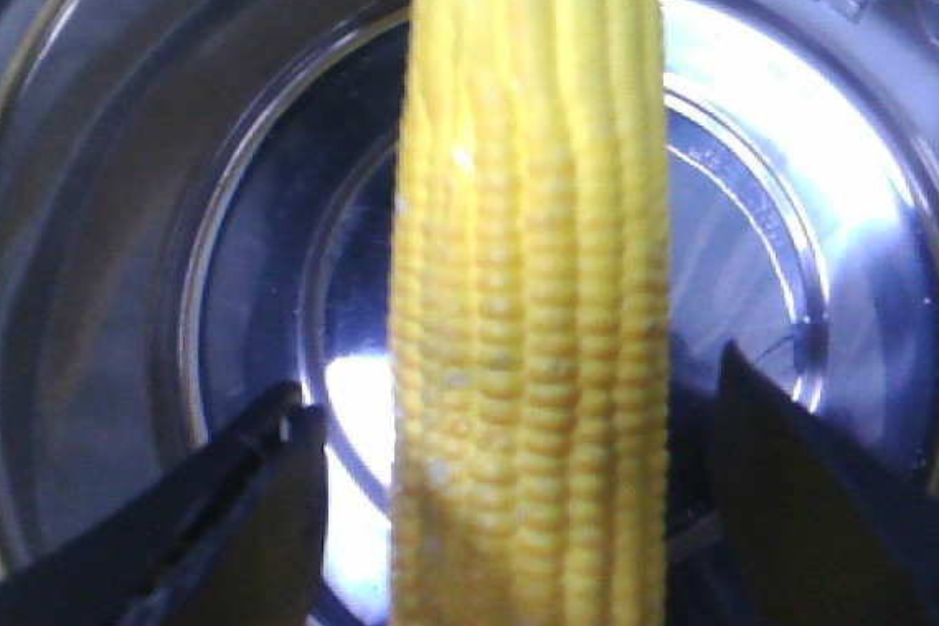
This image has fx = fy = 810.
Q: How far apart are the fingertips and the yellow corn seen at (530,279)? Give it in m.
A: 0.027 m.
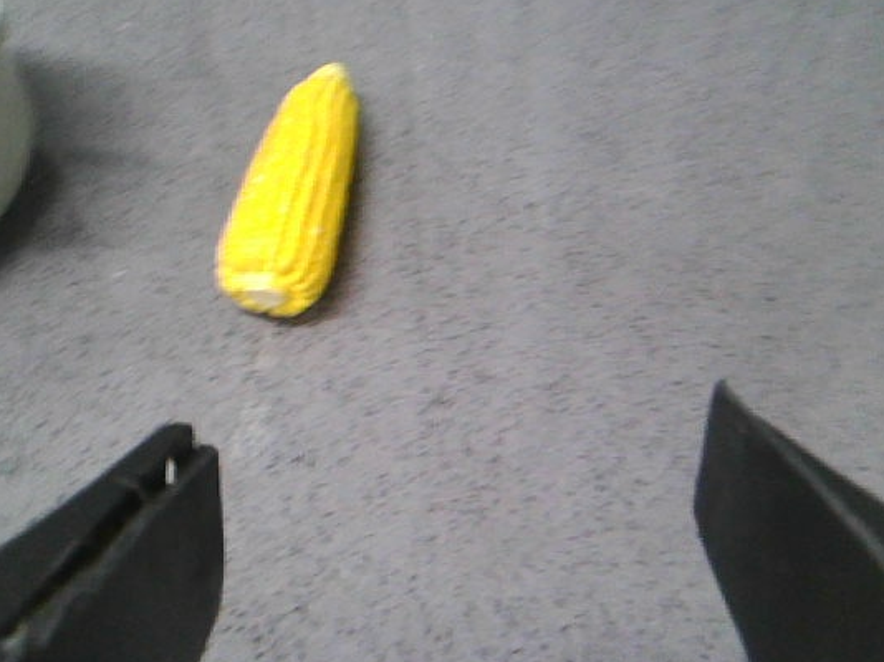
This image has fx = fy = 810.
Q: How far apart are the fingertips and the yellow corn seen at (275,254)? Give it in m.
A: 0.253 m.
